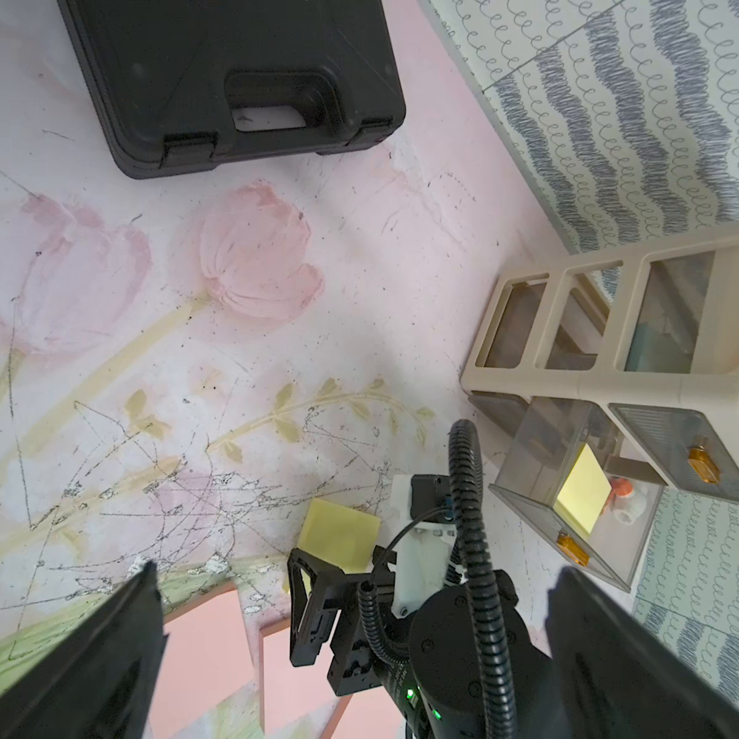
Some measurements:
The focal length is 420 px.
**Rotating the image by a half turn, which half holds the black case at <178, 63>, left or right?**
right

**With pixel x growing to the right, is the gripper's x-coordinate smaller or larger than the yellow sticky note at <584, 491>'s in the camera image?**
smaller

